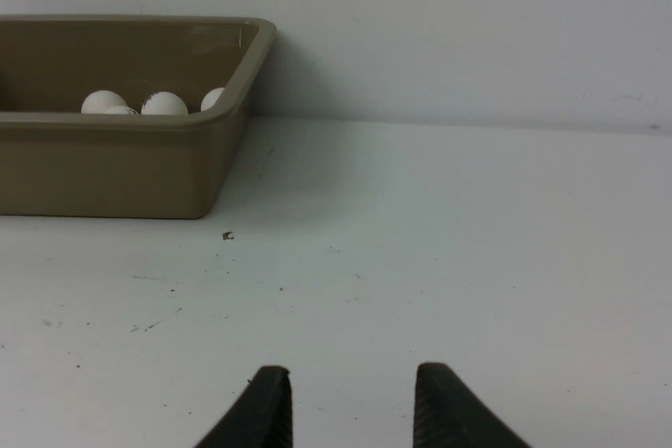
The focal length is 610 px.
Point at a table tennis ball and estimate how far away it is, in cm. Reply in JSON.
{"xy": [165, 104], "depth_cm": 52.4}
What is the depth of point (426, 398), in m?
0.10
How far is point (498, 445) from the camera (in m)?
0.09
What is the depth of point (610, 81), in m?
0.53
